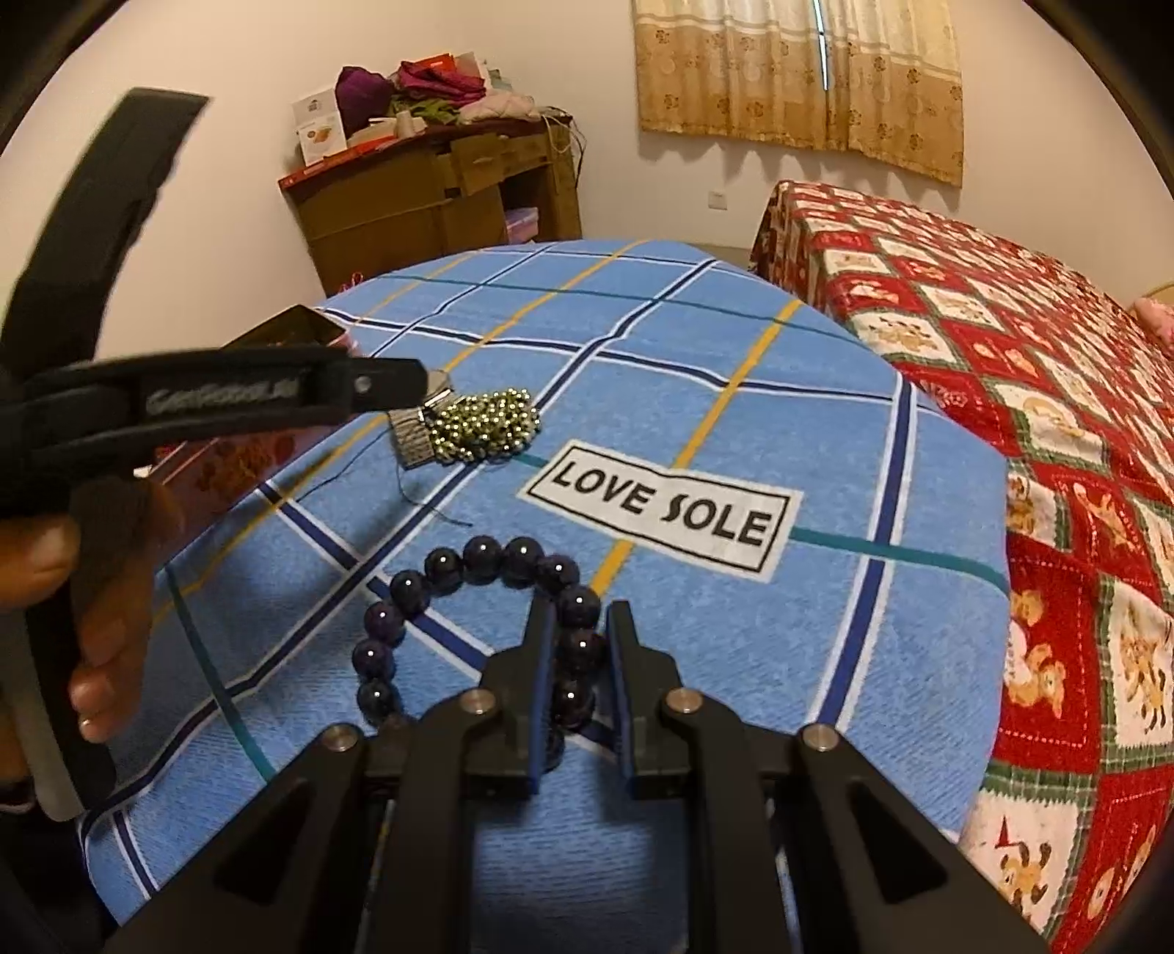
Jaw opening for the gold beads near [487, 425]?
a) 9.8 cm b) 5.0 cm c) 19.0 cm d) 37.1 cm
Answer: b
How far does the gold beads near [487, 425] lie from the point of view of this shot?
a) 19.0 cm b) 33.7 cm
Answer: a
